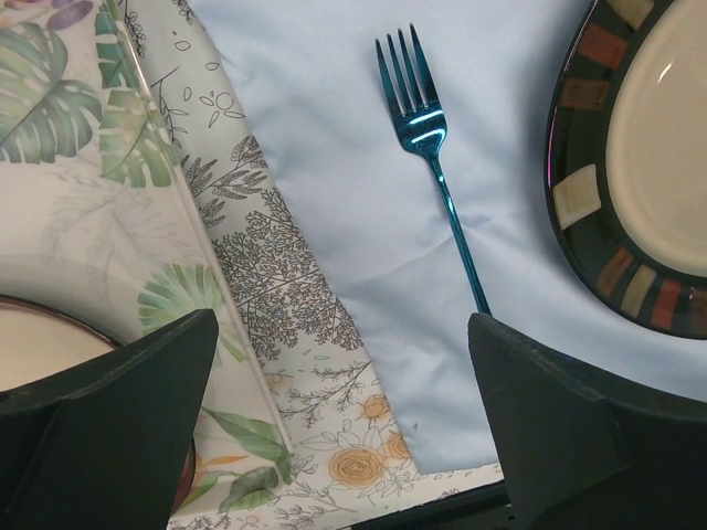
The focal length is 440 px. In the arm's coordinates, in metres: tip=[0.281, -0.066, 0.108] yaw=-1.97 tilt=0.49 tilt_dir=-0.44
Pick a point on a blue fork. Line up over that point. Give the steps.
Blue fork: at (418, 118)
Going straight down, the gripper lands at: (339, 242)
Error right in the picture ≈ 0.037 m
Error up in the picture ≈ 0.062 m
Picture right, in the arm's axes = (cos(yaw), sin(yaw)) = (cos(-1.97), sin(-1.97)) = (-0.389, -0.921)
Picture up, in the arm's axes = (-sin(yaw), cos(yaw)) = (0.921, -0.389)
Move = error right × picture right + error up × picture up = 0.037 × (-0.389, -0.921) + 0.062 × (0.921, -0.389) = (0.043, -0.058) m
Target = tip + move = (0.281, -0.066) + (0.043, -0.058) = (0.324, -0.124) m
Length of the move = √(0.043² + (-0.058)²) = 0.072 m
Lined up to begin with (within 0.02 m)? 0.072 ≥ 0.02, so no
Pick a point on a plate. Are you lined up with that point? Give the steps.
Plate: at (626, 131)
Going straight down, the gripper lands at: (339, 242)
Error right in the picture ≈ 0.133 m
Error up in the picture ≈ 0.057 m
Picture right, in the arm's axes = (cos(yaw), sin(yaw)) = (cos(-1.97), sin(-1.97)) = (-0.389, -0.921)
Picture up, in the arm's axes = (-sin(yaw), cos(yaw)) = (0.921, -0.389)
Move = error right × picture right + error up × picture up = 0.133 × (-0.389, -0.921) + 0.057 × (0.921, -0.389) = (0.001, -0.145) m
Target = tip + move = (0.281, -0.066) + (0.001, -0.145) = (0.282, -0.211) m
Length of the move = √(0.001² + (-0.145)²) = 0.145 m
Lined up (within 0.02 m)? 0.145 ≥ 0.02, so no
